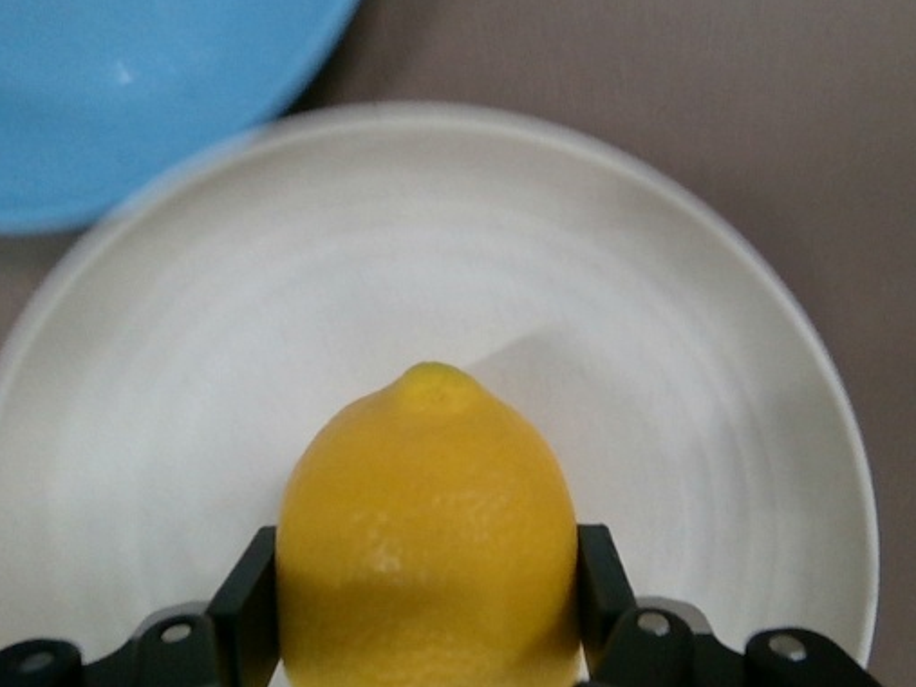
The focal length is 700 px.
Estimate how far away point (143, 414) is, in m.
0.184
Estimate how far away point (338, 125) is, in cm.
16.3
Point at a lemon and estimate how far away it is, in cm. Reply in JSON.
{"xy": [427, 546], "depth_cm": 12.1}
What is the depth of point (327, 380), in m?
0.190
